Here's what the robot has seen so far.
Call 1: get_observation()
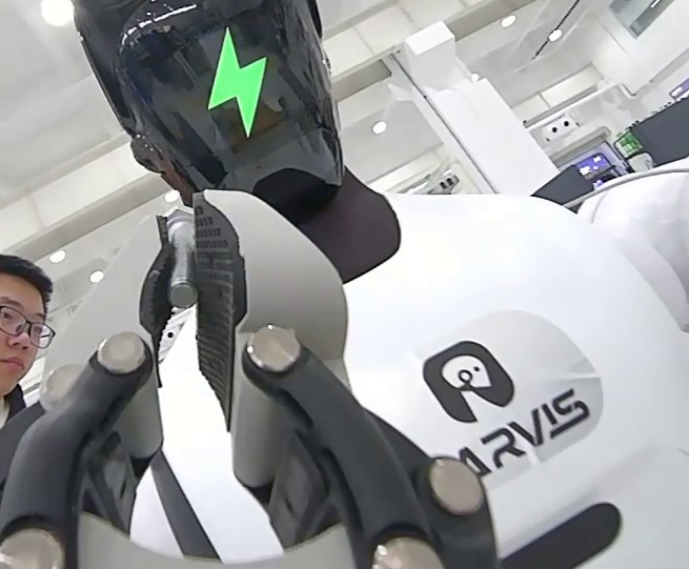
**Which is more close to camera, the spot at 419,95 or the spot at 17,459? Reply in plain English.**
The spot at 17,459 sits closer.

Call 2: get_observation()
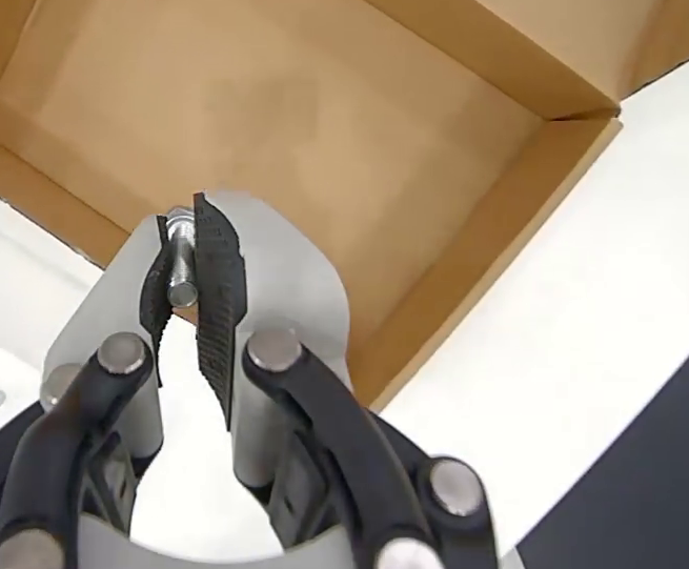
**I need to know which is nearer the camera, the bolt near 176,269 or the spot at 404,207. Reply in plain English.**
It's the bolt near 176,269.

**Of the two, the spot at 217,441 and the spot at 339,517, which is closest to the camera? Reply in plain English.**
Pretty sure it's the spot at 339,517.

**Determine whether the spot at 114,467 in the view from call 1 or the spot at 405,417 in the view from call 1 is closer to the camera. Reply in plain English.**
The spot at 114,467 in the view from call 1, it seems.

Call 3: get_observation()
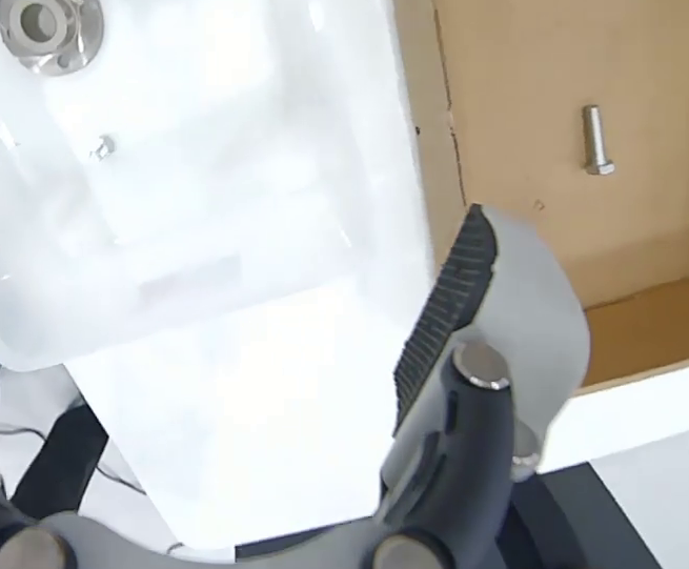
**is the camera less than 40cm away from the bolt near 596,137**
yes

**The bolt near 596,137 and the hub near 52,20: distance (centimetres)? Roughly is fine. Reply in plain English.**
That's roughly 31cm.

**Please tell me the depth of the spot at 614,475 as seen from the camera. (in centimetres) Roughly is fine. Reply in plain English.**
Its depth is about 173cm.

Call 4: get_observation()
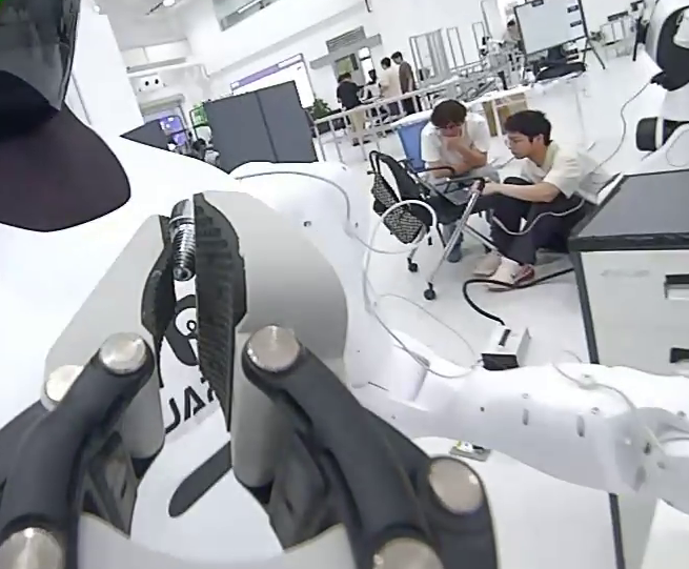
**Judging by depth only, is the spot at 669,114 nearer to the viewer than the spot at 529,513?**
no

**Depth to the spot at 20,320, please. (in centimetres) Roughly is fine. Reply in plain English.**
It's 20cm away.

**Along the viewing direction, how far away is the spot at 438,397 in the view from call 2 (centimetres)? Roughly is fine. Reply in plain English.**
Approximately 37cm.

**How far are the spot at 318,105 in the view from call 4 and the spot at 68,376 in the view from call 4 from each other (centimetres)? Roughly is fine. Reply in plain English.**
roughly 585cm

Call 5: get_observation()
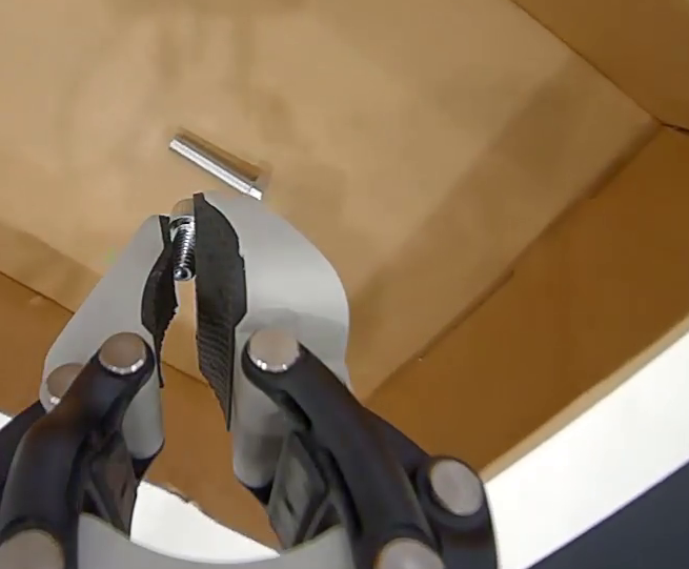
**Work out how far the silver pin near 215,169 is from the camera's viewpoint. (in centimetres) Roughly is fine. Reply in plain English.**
Somewhere near 18cm.

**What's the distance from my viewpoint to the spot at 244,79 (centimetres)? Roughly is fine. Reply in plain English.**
Its depth is about 17cm.

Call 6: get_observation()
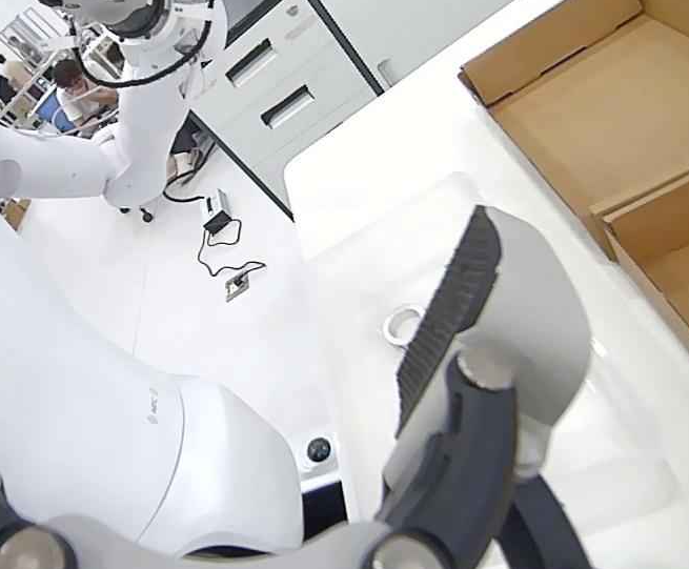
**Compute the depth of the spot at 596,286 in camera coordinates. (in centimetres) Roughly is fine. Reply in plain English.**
About 49cm from the camera.

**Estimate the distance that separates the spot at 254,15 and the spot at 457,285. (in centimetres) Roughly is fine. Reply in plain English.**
I get 97cm.

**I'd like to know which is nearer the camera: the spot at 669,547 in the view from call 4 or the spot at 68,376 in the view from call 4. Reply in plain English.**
Looks like the spot at 68,376 in the view from call 4.

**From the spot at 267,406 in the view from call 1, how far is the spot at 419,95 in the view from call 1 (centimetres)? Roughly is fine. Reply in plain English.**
About 516cm, straight-line.

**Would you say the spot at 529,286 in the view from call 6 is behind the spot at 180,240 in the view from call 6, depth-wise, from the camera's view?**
no

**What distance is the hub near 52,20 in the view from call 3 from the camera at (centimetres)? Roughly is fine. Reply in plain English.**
It's roughly 22cm from the lens.

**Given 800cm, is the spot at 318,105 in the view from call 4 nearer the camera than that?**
yes

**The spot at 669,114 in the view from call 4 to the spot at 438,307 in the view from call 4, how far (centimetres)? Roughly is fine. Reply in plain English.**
129cm or so.

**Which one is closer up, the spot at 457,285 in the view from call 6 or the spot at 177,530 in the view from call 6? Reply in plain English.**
I'd say the spot at 457,285 in the view from call 6.

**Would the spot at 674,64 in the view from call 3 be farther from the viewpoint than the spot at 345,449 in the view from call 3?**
no

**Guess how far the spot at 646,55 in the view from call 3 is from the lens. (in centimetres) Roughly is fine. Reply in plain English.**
Looks like 31cm.

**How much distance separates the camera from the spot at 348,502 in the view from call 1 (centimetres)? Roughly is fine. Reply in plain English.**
Somewhere near 7cm.

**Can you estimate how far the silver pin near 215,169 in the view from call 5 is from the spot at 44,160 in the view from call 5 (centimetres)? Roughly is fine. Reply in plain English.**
~7cm

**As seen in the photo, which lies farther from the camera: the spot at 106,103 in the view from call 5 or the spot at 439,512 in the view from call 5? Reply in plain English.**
I think the spot at 106,103 in the view from call 5.

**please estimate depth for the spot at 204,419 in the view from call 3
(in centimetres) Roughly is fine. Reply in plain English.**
39cm.

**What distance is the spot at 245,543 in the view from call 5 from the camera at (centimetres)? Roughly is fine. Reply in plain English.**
The camera is 33cm from the spot at 245,543 in the view from call 5.

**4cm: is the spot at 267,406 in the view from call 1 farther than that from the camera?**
yes

